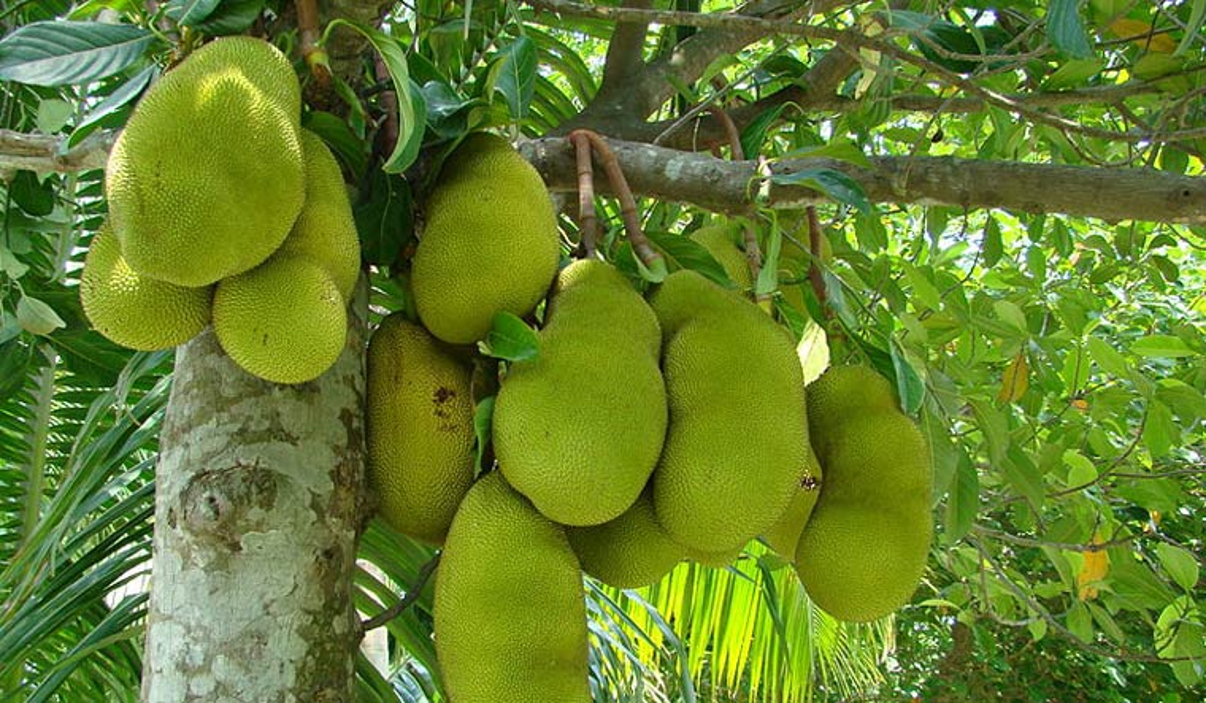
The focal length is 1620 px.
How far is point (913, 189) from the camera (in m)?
2.703
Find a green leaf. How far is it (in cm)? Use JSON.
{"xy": [400, 91], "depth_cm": 231.7}
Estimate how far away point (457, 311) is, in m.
2.496
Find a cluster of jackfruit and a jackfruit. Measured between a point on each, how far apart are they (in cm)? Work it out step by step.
Cluster of jackfruit: pixel (226, 221), depth ≈ 212.9 cm
Jackfruit: pixel (725, 418), depth ≈ 244.5 cm
Difference across the image ≈ 73.2 cm
Depth difference = 244.5 - 212.9 = 31.6 cm
Straight-line distance = sqrt(difference across the image^2 + depth difference^2) = sqrt(73.2^2 + 31.6^2) = 79.7 cm
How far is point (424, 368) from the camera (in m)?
2.541
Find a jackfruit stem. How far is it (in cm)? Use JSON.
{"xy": [624, 199], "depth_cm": 275.7}
